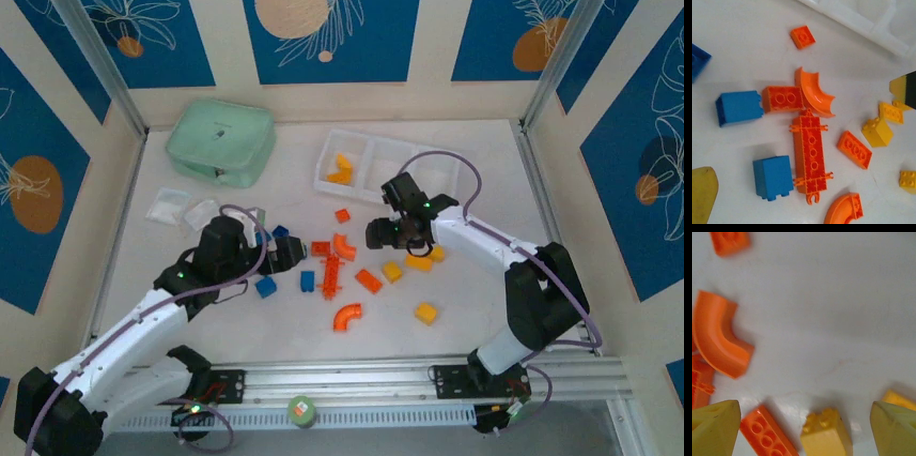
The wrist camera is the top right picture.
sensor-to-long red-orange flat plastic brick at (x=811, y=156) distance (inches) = 10.1
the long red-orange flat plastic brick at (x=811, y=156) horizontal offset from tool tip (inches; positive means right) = -0.3
